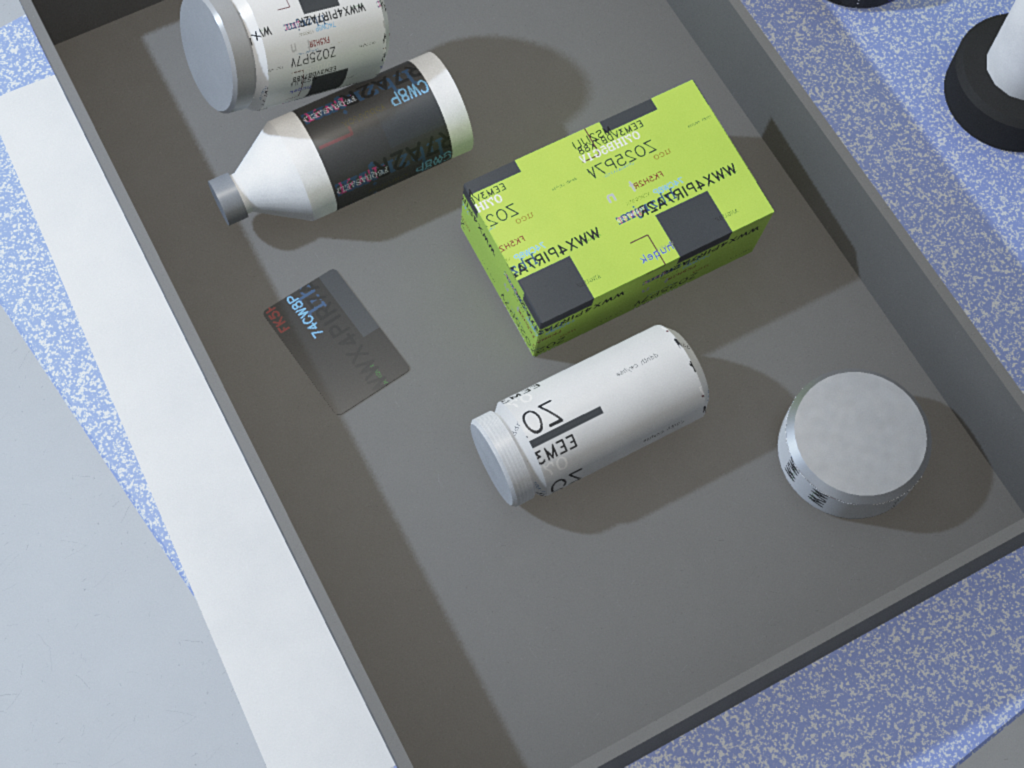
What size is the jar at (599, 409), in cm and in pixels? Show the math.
Real span ≈ 13.8 cm
Endpoints: (485, 467), (698, 361)
Span in the image = √((698 − 485)² + (467 − 361)²) = 238 px
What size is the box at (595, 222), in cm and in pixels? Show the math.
Real span ≈ 16.8 cm
Endpoints: (488, 275), (738, 154)
Span in the image = √((738 − 488)² + (275 − 154)²) = 278 px
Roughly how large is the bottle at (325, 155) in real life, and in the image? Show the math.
Real span ≈ 16.2 cm
Endpoints: (217, 203), (460, 96)
Span in the image = √((460 − 217)² + (203 − 96)²) = 266 px
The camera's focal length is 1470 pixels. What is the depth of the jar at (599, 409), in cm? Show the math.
Distance from the camera = focal length × real span / span in the image = 1470 × 13.8 / 238 = 85.2 cm
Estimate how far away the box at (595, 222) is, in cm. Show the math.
Distance from the camera = focal length × real span / span in the image = 1470 × 16.8 / 278 = 88.8 cm
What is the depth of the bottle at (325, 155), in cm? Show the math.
Distance from the camera = focal length × real span / span in the image = 1470 × 16.2 / 266 = 89.5 cm
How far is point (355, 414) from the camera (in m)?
0.893
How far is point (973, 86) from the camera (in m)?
0.953
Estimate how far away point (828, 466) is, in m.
0.847
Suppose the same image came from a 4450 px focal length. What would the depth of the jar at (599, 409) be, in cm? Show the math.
Distance from the camera = focal length × real span / span in the image = 4450 × 13.8 / 238 = 258.0 cm
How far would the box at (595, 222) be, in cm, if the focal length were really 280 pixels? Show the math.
Distance from the camera = focal length × real span / span in the image = 280 × 16.8 / 278 = 16.9 cm
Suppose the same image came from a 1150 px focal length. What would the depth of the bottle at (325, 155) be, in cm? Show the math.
Distance from the camera = focal length × real span / span in the image = 1150 × 16.2 / 266 = 70.0 cm
